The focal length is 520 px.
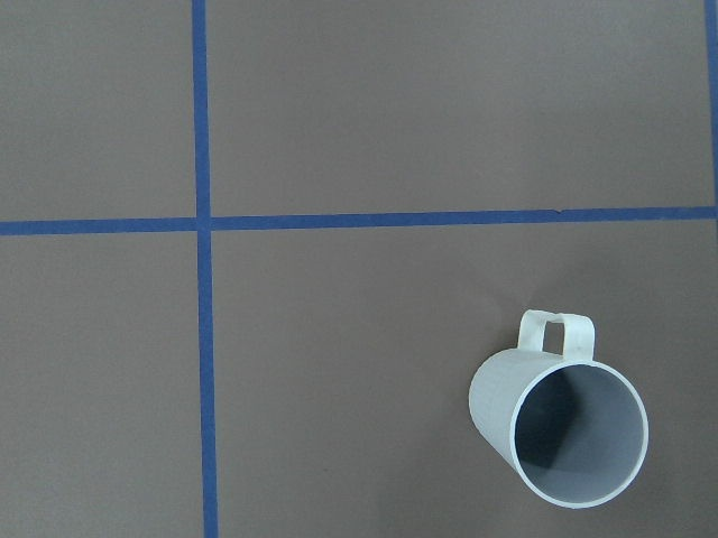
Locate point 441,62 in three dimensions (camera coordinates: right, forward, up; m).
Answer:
(0.062, 0.396, 0.159)

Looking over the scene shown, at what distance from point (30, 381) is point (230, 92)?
0.826ft

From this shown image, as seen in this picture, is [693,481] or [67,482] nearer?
[67,482]

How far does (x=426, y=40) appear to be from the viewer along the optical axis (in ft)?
1.296

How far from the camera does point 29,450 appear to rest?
36.7 centimetres

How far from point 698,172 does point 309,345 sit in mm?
332

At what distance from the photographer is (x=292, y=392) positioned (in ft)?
1.253

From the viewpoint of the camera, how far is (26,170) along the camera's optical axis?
372 mm

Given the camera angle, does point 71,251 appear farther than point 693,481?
No

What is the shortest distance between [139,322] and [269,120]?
0.175m

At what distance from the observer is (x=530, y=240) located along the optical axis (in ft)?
1.304

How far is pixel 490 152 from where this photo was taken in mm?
397

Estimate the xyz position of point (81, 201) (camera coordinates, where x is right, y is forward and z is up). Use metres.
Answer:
(-0.200, 0.374, 0.051)

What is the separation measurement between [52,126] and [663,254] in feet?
1.532

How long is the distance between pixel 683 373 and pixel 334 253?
0.285m

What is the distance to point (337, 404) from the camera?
15.12 inches

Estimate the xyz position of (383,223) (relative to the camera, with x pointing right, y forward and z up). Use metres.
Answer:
(0.018, 0.390, 0.036)

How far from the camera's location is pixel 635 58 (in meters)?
0.407

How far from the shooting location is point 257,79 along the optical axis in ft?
1.264

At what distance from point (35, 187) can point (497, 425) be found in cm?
35.5

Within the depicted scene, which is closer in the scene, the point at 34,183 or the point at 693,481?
the point at 34,183
